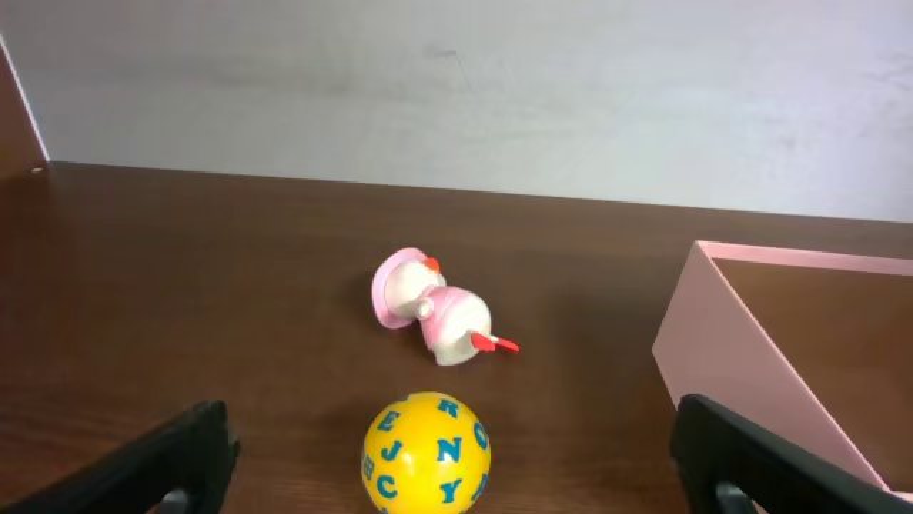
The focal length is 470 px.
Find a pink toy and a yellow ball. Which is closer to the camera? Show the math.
Pink toy: at (414, 294), depth: about 35.0 cm
Yellow ball: at (425, 451), depth: about 22.3 cm
Comparison: 22.3 < 35.0
Answer: yellow ball
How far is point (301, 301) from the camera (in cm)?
39.5
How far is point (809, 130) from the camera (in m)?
0.579
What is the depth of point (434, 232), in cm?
51.5
